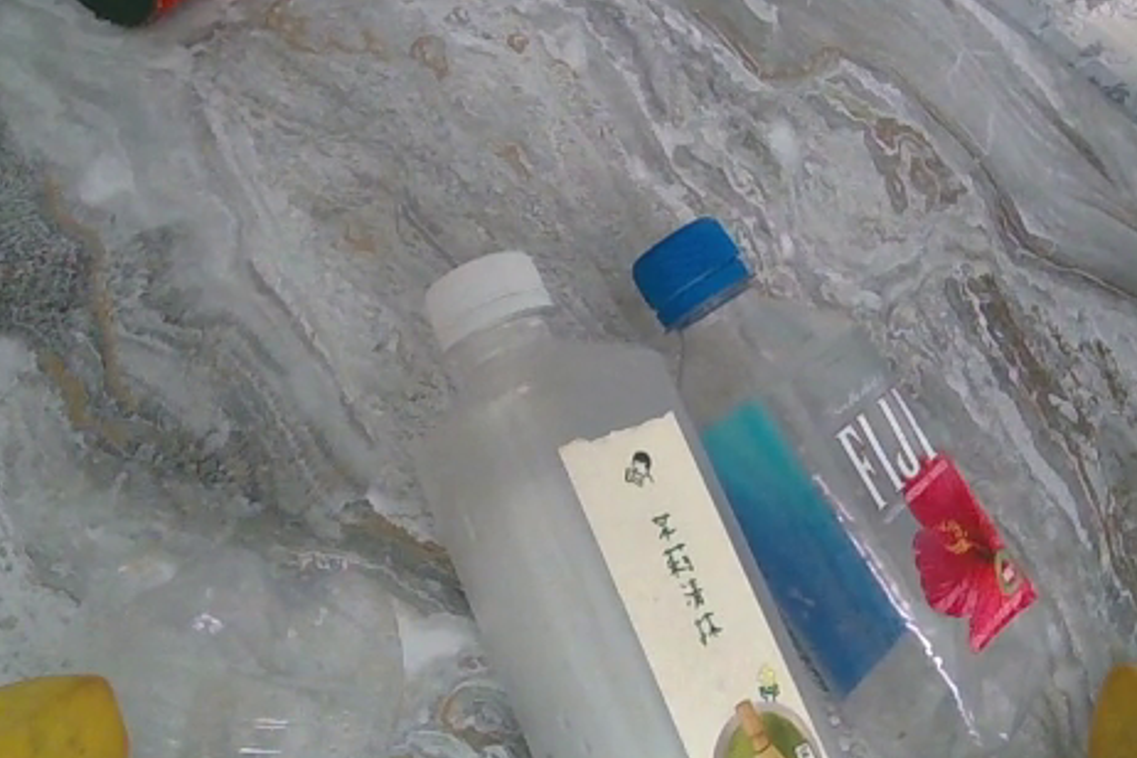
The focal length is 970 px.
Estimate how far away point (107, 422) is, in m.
0.224
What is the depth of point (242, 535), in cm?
22.9
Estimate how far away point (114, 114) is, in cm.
25.1
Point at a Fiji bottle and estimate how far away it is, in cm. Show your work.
Position in the image: (901, 589)
Edges: (693, 225), (991, 746)
Size in the image = sqrt((991 - 693)**2 + (746 - 225)**2) = 600 px
Real size ~ 16.0 cm
Distance = focal length * real size / size in the image = 970 * 16.0 / 600 = 25.9 cm
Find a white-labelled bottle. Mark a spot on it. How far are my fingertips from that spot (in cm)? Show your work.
Where the fingertips would meet: pixel (601, 726), depth ~ 9.3 cm
White-labelled bottle: pixel (633, 633), depth ~ 20.3 cm
Ahead = object depth - fingertip depth = 20.3 - 9.3 = 11.0 cm
Right of the fingertips ~ 0.8 cm
Down from the fingertips ~ 2.2 cm
Total distance = sqrt(ahead**2 + right**2 + down**2) = sqrt(11.0**2 + 0.8**2 + 2.2**2) = 11.2 cm
